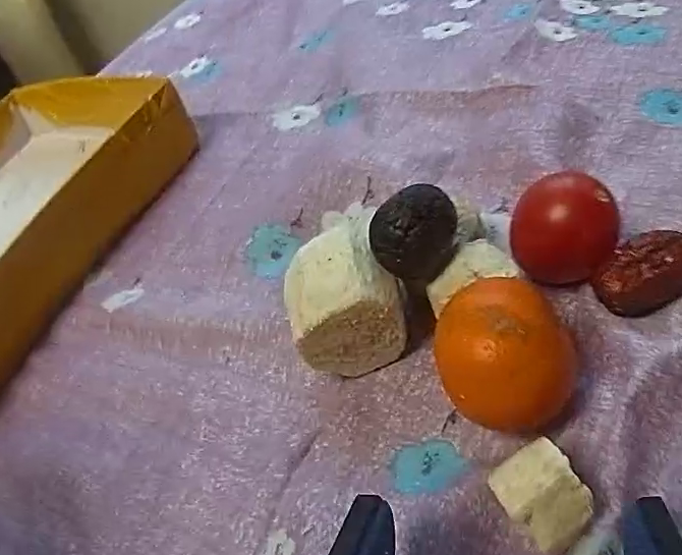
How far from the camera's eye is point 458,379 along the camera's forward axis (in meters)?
0.13

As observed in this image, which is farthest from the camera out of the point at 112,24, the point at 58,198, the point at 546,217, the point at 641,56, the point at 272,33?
the point at 112,24

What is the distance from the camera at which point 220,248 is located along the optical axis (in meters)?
0.24

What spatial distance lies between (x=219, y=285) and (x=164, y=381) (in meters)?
0.04

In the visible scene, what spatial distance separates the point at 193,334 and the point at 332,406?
0.07 metres

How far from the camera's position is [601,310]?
0.15 meters

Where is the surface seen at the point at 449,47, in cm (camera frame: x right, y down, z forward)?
(4.8, -11.4, 29.2)

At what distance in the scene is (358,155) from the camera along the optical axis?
0.804 ft

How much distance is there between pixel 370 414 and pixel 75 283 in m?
0.18

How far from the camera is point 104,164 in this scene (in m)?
0.27

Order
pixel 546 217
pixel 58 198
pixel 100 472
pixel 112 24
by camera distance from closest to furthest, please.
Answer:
pixel 546 217 < pixel 100 472 < pixel 58 198 < pixel 112 24

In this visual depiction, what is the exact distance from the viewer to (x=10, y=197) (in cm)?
38.5

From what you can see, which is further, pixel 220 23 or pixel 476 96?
pixel 220 23

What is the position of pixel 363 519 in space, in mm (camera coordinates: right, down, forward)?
(3, 42, 105)

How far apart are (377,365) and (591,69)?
0.520 feet

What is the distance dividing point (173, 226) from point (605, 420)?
0.671ft

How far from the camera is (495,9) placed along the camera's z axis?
0.31m

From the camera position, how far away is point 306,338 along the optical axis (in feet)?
0.52

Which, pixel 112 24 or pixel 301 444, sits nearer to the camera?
pixel 301 444

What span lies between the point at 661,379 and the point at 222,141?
24.4 centimetres

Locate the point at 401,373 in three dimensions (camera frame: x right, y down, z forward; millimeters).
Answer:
(16, 26, 167)

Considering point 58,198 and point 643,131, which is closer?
point 643,131

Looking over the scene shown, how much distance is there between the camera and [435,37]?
307mm
